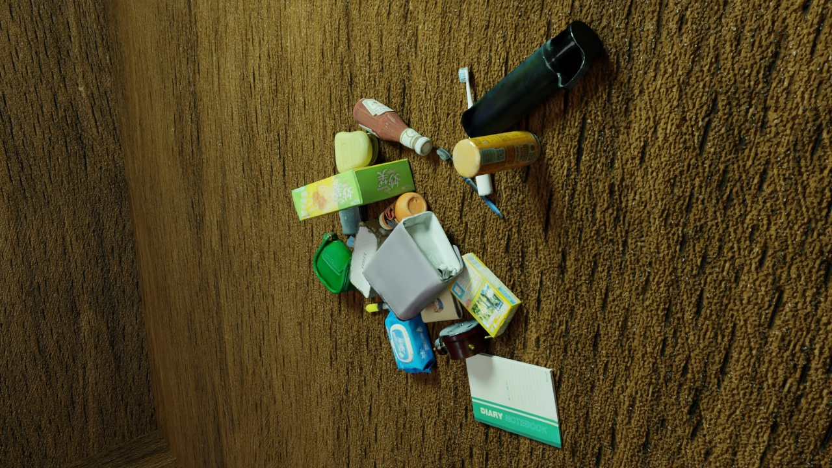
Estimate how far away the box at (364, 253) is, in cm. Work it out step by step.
Opposite edges: (377, 219), (361, 293)
Real size across the view ~ 16.9 cm
Size in pixels = sqrt((377 - 361)**2 + (293 - 219)**2) = 76 px
Focal length ~ 600 px
Depth = focal length * real size / size in pixels = 600 * 16.9 / 76 = 133.4 cm
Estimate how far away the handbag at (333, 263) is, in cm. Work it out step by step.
Opposite edges: (330, 232), (336, 294)
Real size across the view ~ 14.9 cm
Size in pixels = sqrt((336 - 330)**2 + (294 - 232)**2) = 62 px
Depth = focal length * real size / size in pixels = 600 * 14.9 / 62 = 144.2 cm
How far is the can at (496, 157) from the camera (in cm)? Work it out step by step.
Opposite edges: (452, 162), (540, 143)
Real size across the view ~ 13.8 cm
Size in pixels = sqrt((540 - 452)**2 + (162 - 143)**2) = 90 px
Depth = focal length * real size / size in pixels = 600 * 13.8 / 90 = 92.0 cm
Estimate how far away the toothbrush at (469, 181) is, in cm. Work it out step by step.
Opposite edges: (437, 148), (504, 216)
Real size across the view ~ 17.3 cm
Size in pixels = sqrt((504 - 437)**2 + (216 - 148)**2) = 95 px
Depth = focal length * real size / size in pixels = 600 * 17.3 / 95 = 109.3 cm
